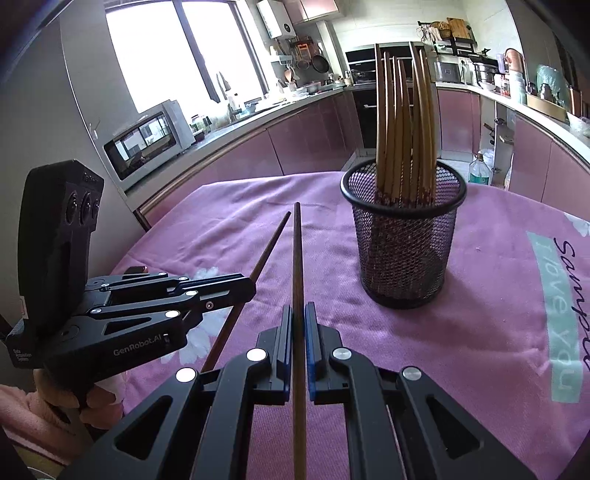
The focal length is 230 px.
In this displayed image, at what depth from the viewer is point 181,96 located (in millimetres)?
1149

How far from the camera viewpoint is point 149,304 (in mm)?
101

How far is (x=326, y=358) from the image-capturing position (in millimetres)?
78

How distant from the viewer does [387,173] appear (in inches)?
6.28

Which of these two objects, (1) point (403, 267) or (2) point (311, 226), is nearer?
(1) point (403, 267)

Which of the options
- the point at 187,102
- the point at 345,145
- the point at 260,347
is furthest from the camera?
the point at 345,145

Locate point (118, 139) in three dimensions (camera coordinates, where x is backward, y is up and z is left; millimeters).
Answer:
(-545, 417, 643)

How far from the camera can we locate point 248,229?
0.320 metres

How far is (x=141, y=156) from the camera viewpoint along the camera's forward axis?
2.119ft

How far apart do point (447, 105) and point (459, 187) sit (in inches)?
86.32

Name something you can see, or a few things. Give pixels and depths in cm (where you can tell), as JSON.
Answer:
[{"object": "microwave", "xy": [148, 142], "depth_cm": 64.7}, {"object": "black mesh cup", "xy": [404, 236]}, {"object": "green lettered band", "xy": [557, 314]}]

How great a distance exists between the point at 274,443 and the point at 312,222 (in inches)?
9.69

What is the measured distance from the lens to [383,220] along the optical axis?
0.403ft

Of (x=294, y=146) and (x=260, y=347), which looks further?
(x=294, y=146)

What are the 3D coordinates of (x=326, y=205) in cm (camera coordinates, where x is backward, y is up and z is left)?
(-30.6, 7.0, -4.2)

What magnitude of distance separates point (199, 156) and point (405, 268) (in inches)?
30.51

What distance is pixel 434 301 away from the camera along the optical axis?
0.161 m

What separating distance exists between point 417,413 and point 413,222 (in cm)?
9.7
